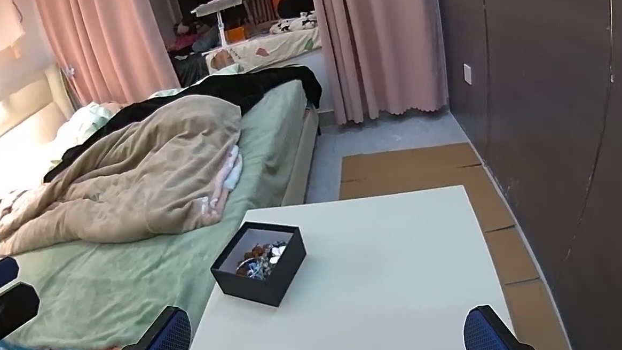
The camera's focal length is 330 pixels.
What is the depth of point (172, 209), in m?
0.661
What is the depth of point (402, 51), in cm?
167.1
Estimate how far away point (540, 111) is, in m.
0.781
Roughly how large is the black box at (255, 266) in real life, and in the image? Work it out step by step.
Real size ≈ 13.2 cm
Edges: (239, 297), (277, 225)
Size in pixels = √((277 - 239)² + (297 - 225)²) = 81 px
